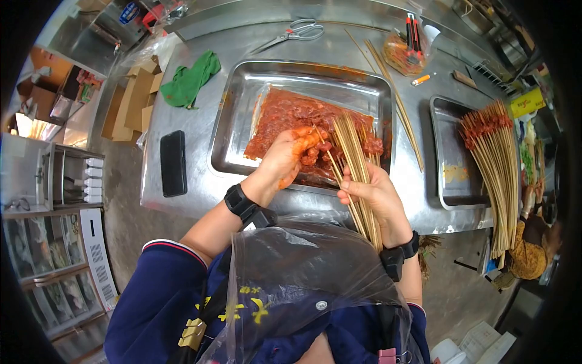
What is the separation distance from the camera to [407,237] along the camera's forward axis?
0.776 ft

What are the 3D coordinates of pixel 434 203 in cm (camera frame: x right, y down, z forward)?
(36.9, 5.9, 35.0)

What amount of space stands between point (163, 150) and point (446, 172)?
772 mm

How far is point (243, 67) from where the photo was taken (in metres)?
0.40

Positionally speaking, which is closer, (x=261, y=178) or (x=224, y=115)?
(x=261, y=178)

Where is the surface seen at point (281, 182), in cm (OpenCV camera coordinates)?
(-0.5, 0.4, 28.7)

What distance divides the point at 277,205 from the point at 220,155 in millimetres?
167

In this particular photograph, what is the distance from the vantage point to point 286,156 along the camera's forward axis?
0.27m

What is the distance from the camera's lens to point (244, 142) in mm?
424

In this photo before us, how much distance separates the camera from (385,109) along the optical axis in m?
0.36

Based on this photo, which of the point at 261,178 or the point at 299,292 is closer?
the point at 299,292

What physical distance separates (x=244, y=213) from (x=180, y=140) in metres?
0.30

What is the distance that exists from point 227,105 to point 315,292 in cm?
39.6

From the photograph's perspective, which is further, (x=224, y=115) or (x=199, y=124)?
(x=199, y=124)

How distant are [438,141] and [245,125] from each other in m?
0.47

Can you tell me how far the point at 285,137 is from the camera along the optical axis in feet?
0.94

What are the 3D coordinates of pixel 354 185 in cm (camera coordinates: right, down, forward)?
(10.4, 0.9, 26.5)

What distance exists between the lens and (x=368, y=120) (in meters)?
0.37

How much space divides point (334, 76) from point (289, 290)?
1.404 ft

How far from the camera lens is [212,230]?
0.911ft

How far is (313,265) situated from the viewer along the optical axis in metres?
0.19

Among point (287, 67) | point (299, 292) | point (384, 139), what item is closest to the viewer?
point (299, 292)

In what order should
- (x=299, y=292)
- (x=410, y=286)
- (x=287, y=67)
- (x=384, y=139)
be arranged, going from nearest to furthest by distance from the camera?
(x=299, y=292), (x=410, y=286), (x=384, y=139), (x=287, y=67)
